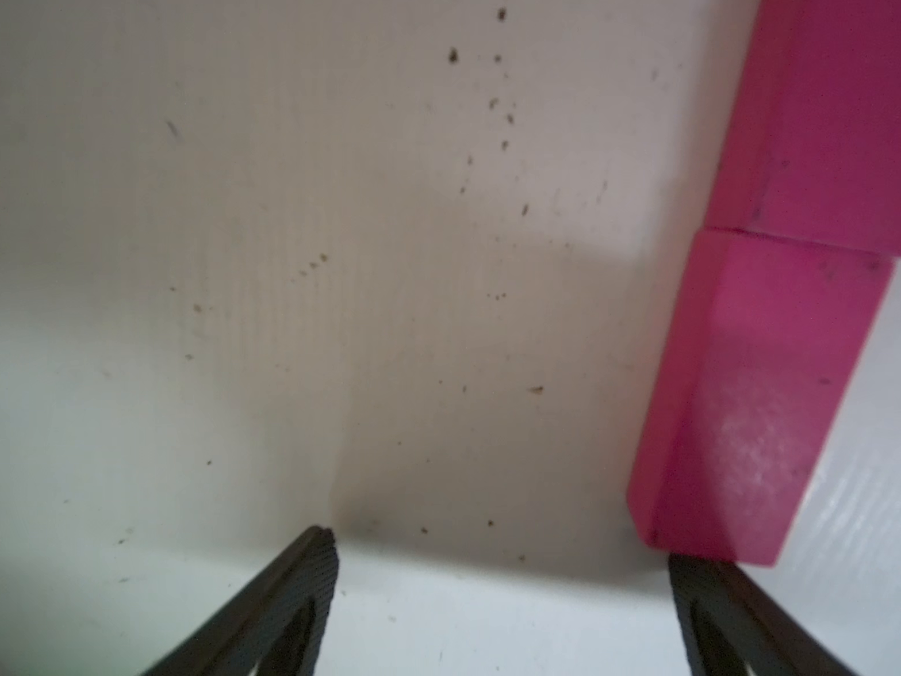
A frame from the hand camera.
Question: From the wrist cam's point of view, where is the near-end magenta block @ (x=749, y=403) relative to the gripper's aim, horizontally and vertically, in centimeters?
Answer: 4.7 cm to the right, 4.3 cm up

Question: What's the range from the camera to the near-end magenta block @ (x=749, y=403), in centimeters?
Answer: ~7.4 cm

